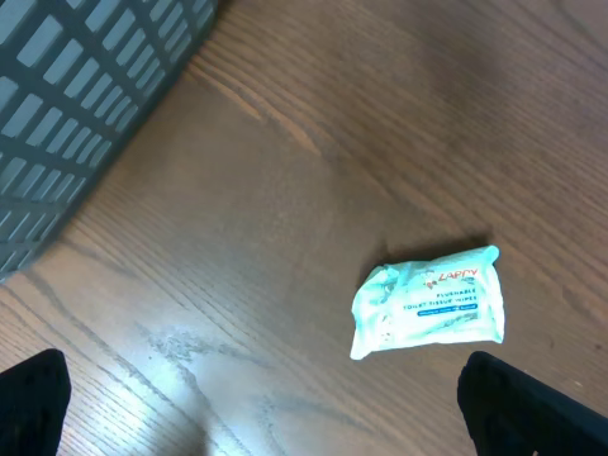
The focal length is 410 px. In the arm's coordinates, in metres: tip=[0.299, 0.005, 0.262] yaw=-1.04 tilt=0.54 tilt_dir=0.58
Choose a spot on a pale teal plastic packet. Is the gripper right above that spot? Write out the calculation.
Pale teal plastic packet: pixel (426, 302)
Spot straight below the gripper: (268, 293)
Error right in the picture ≈ 0.130 m
Error up in the picture ≈ -0.006 m
Picture right, in the arm's axes = (cos(yaw), sin(yaw)) = (cos(-1.04), sin(-1.04)) = (0.506, -0.862)
Picture up, in the arm's axes = (-sin(yaw), cos(yaw)) = (0.862, 0.506)
Move = error right · picture right + error up · picture up = 0.130 · (0.506, -0.862) + (-0.006) · (0.862, 0.506) = (0.061, -0.115) m
Target = tip + move = (0.299, 0.005) + (0.061, -0.115) = (0.360, -0.110) m
Distance to move = √(0.061² + (-0.115)²) = 0.130 m
Lined up (within 0.02 m)? 0.130 ≥ 0.02, so no
